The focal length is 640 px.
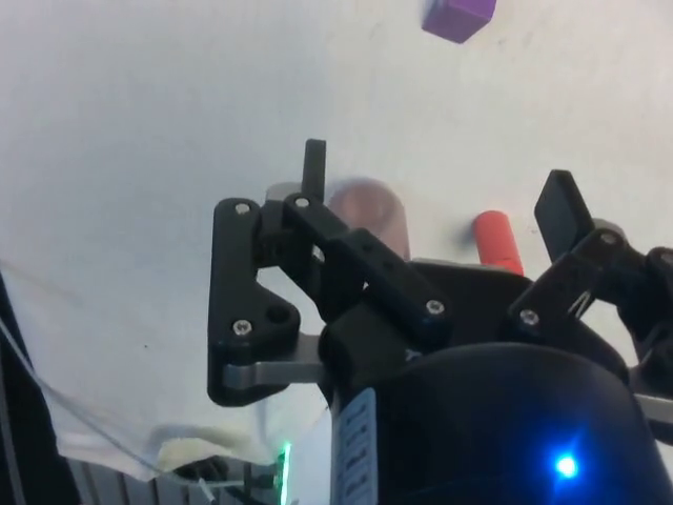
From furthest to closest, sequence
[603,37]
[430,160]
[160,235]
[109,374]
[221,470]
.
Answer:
[221,470] → [109,374] → [160,235] → [430,160] → [603,37]

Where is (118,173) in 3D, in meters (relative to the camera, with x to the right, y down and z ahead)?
(-0.169, -0.070, 0.493)

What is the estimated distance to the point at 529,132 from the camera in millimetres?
457

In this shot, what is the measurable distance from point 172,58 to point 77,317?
0.290 metres

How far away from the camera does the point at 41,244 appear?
21.46 inches

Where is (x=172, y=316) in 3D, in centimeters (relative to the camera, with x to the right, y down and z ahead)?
(-15.5, 4.9, 60.0)

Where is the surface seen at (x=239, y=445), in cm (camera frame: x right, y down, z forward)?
(-11.5, 21.0, 74.2)

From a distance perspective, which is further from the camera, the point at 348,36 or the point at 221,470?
the point at 221,470

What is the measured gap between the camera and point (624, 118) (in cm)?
44.7

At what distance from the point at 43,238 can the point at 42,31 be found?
0.185m

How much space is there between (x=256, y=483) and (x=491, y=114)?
1.759ft

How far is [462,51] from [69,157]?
11.64 inches

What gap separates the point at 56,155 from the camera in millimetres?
484

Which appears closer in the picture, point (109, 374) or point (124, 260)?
point (124, 260)

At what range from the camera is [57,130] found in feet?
1.540

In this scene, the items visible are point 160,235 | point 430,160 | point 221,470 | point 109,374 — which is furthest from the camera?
point 221,470

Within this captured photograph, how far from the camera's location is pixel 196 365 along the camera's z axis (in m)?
0.648

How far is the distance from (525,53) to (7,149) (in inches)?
14.85

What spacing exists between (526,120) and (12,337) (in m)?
0.509

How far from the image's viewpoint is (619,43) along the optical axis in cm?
41.2

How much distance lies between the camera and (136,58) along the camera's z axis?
43.0 centimetres

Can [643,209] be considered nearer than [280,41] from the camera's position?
No

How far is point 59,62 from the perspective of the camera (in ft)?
1.425
